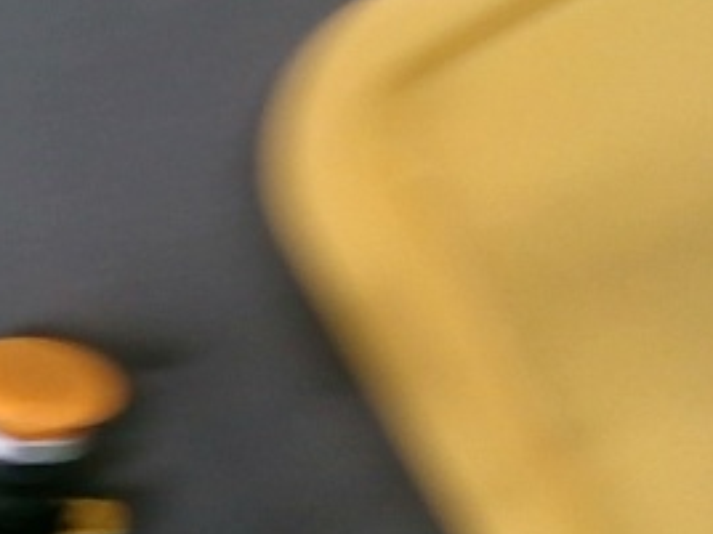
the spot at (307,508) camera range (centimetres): 26
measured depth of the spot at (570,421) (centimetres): 26
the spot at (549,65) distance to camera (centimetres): 24
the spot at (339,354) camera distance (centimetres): 25
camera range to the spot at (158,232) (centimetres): 24
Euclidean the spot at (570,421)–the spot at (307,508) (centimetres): 7
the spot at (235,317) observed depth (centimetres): 25
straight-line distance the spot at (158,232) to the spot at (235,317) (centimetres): 3
